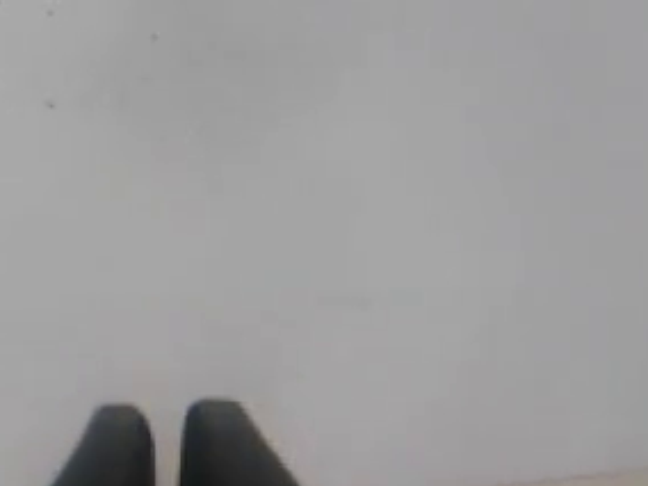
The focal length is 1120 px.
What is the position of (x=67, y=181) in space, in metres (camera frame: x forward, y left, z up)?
(0.577, 0.134, 0.032)

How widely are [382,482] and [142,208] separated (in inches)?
10.33

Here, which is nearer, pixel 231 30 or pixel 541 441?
pixel 231 30

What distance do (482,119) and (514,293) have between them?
121 mm

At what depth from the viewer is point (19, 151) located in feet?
1.837

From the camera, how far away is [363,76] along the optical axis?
0.613m

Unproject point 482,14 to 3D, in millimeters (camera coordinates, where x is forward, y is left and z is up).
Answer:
(622, -84, 123)

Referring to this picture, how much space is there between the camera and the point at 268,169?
0.616 metres

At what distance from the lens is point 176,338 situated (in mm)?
644

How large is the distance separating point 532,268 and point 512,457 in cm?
14.2

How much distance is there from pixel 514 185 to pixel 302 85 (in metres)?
0.152

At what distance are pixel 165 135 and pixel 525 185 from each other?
0.729 feet

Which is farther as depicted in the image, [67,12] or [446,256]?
[446,256]

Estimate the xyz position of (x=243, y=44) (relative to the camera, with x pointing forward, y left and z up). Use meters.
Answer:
(0.580, 0.042, 0.103)

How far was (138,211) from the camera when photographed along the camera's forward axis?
60.0cm

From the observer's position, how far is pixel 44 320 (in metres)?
0.607

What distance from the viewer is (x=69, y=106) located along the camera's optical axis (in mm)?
559

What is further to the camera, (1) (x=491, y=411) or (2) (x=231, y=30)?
(1) (x=491, y=411)

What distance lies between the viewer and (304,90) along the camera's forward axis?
603 mm

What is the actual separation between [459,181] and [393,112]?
0.064 metres

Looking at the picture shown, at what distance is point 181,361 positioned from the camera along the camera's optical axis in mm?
652
